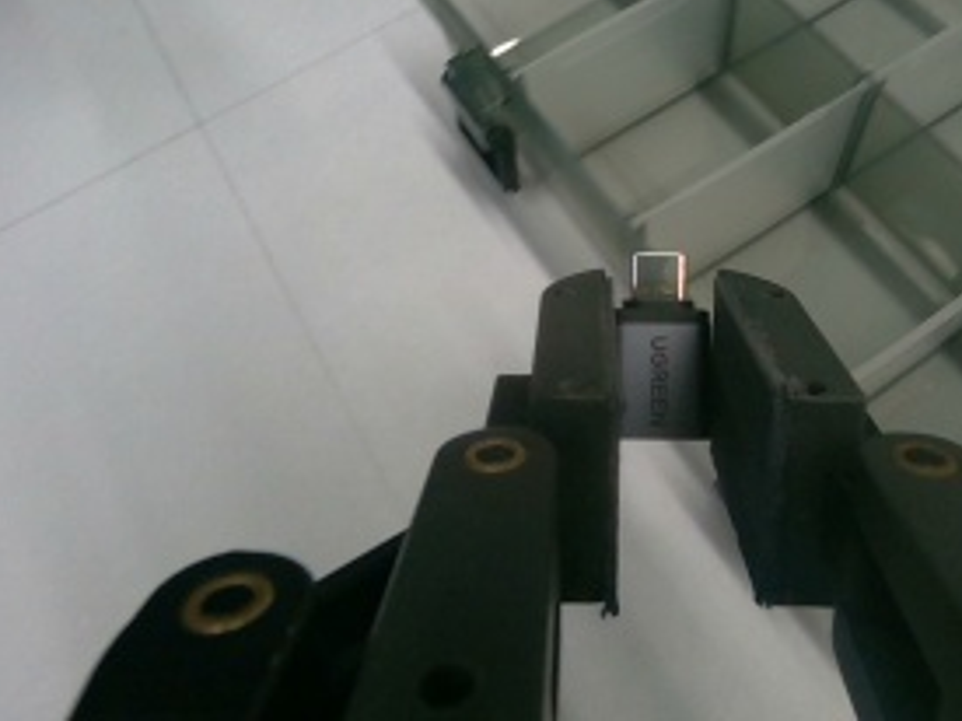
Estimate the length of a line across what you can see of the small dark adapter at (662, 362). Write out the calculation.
Real size ≈ 2.4 cm
Edges: (662, 253), (662, 435)
Size in the image = 435 - 253 = 182 px
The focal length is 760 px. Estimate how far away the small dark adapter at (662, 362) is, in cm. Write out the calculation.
Depth = focal length * real size / size in the image = 760 * 2.4 / 182 = 10.0 cm
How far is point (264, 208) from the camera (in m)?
0.215
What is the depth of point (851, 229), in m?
0.194
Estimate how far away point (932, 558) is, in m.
0.058
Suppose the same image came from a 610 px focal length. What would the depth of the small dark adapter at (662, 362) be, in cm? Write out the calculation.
Depth = focal length * real size / size in the image = 610 * 2.4 / 182 = 8.0 cm
